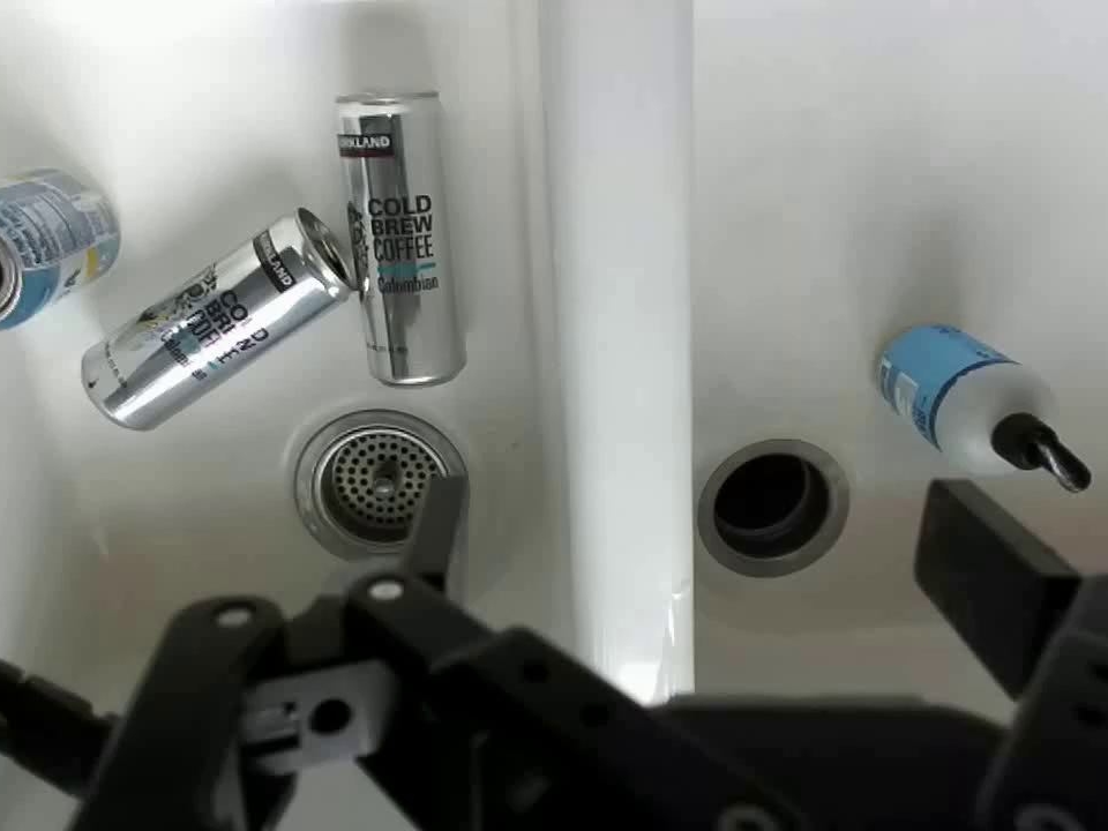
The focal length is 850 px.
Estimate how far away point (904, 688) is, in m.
0.632
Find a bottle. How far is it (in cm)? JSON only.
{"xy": [968, 398], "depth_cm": 47.9}
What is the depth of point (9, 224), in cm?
42.2
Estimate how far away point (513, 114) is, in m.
0.508
